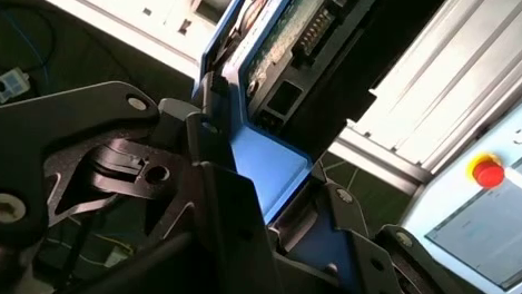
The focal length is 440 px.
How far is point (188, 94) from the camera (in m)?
1.387
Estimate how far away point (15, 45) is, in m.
1.307
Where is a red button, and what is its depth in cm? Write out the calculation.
Location: (489, 173)
Endpoints: (479, 164), (499, 184)
Size in the image = √((499 - 479)² + (184 - 164)²) = 28 px
Actual size ≈ 2.9 cm
Depth = focal length × actual size / size in the image = 440 × 2.9 / 28 = 45.6 cm
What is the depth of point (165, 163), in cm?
11.2
